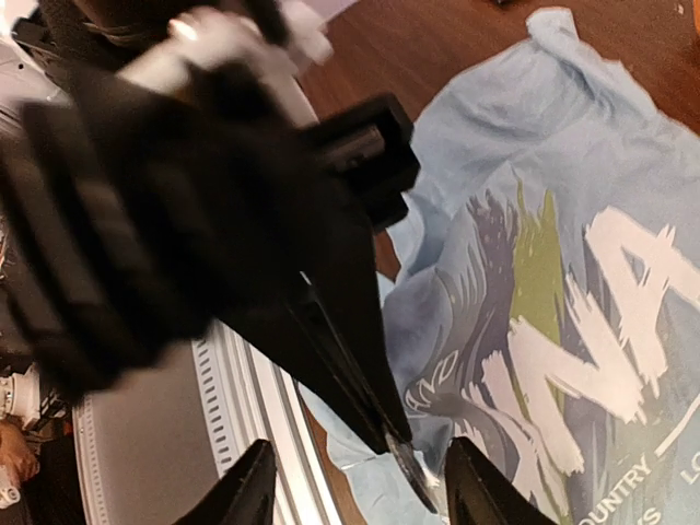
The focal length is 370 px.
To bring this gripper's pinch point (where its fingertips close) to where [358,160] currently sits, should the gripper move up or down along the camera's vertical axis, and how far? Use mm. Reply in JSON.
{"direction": "up", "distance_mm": 85}

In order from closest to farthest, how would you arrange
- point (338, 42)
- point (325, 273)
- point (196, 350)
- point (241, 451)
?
point (325, 273) → point (241, 451) → point (196, 350) → point (338, 42)

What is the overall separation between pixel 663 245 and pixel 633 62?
176 millimetres

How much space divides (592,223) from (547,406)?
12.8 cm

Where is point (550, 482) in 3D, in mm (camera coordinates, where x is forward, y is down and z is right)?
(183, 140, 123)

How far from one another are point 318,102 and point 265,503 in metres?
0.426

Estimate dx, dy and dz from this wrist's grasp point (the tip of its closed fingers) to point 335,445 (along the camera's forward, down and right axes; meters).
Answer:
(0.162, 0.084, -0.017)

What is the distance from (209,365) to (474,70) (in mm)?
402

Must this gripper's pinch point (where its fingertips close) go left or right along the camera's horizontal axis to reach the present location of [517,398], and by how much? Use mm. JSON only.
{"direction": "right", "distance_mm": 104}

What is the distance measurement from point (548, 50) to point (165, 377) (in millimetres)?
546

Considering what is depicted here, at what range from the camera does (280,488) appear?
279 millimetres

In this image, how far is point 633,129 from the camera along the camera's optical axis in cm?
21.5

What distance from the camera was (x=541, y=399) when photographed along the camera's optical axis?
0.676 ft

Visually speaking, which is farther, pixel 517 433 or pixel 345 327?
pixel 517 433

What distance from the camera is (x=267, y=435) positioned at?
30.4cm

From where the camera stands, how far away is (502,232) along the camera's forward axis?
255mm

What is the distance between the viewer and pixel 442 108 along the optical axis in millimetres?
311

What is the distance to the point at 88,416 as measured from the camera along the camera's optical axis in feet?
1.646

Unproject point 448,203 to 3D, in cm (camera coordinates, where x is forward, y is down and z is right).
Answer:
(28.5, -4.4, 7.4)

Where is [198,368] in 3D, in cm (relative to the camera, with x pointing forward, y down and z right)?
(37.7, 12.0, -17.4)

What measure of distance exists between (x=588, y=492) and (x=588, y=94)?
0.297 m

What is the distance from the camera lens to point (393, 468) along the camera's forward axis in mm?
236

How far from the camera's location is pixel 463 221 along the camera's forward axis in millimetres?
268

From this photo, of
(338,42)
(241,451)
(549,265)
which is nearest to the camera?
(549,265)

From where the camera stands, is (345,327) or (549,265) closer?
(345,327)

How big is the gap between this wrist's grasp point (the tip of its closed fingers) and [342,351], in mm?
32

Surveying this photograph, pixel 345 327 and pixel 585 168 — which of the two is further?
pixel 585 168
